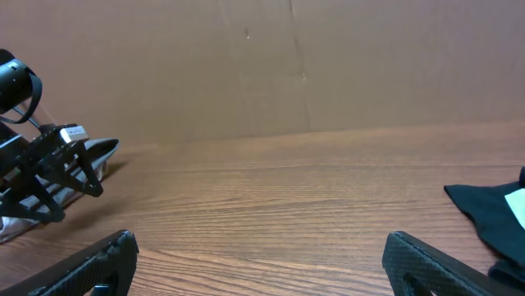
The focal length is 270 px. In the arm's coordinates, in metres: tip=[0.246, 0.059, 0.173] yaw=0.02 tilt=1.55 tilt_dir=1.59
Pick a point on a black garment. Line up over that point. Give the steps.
Black garment: pixel (492, 215)
Going straight down, the gripper lands: below the picture
Offset right in the picture ≈ 0.237 m
Offset up in the picture ≈ 0.170 m
Picture right, in the arm's axes = (cos(yaw), sin(yaw)) = (cos(0.02), sin(0.02)) = (1.000, 0.020)
Picture up, in the arm's axes = (-sin(yaw), cos(yaw)) = (-0.020, 1.000)
Move = offset right × picture right + offset up × picture up = 0.237 × (1.000, 0.020) + 0.170 × (-0.020, 1.000) = (0.234, 0.175) m
New position = tip + move = (0.246, 0.059) + (0.234, 0.175) = (0.480, 0.234) m
Length of the move = √(0.234² + 0.175²) = 0.292 m
Lined up before the move (within 0.02 m)? 0.292 ≥ 0.02, so no
